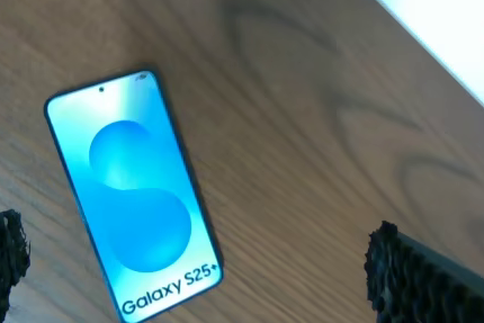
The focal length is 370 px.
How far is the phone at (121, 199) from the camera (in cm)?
23.5
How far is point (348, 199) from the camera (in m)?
0.295
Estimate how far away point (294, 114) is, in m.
0.282
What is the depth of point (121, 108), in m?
0.235
